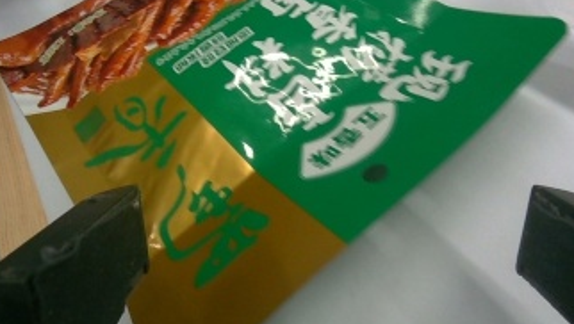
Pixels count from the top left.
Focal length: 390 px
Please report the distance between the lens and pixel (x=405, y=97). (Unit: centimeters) Roughly 13.4 centimeters from the viewpoint.
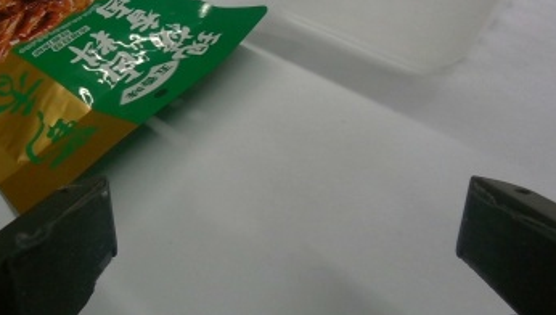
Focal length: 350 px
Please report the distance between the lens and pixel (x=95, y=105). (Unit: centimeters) Roughly 18.4 centimeters from the viewpoint.
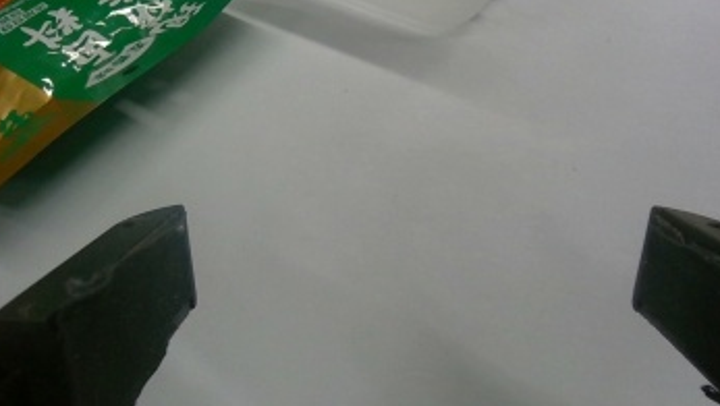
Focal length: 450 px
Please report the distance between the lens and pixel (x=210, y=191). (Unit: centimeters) Roughly 18.6 centimeters from the viewpoint.
